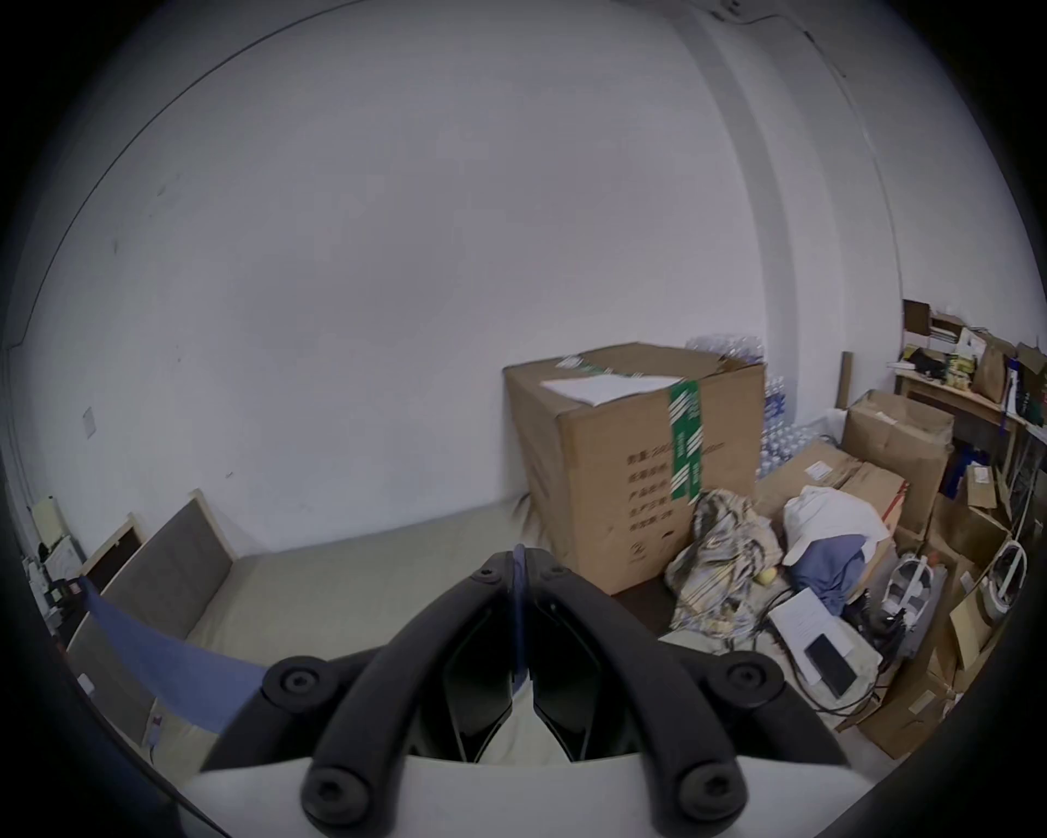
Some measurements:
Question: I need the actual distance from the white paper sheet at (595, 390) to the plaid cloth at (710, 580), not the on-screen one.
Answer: approx. 46.3 cm

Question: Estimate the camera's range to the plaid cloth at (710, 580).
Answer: approx. 50.4 cm

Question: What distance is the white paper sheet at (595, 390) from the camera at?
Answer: approx. 58.9 cm

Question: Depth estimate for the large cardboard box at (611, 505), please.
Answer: approx. 57.8 cm

